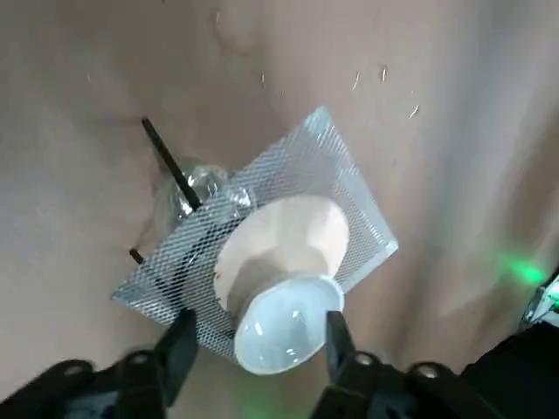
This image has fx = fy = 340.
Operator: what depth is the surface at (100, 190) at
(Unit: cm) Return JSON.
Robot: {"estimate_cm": 24.5}
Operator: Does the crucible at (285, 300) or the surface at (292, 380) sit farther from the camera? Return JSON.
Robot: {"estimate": "surface at (292, 380)"}
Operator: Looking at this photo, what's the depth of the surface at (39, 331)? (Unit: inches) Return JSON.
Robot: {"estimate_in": 10.6}
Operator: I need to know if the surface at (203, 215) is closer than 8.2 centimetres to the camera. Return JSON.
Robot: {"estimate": false}
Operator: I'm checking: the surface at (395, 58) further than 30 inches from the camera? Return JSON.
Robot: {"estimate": false}
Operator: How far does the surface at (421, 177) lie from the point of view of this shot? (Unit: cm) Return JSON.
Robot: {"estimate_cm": 43.3}
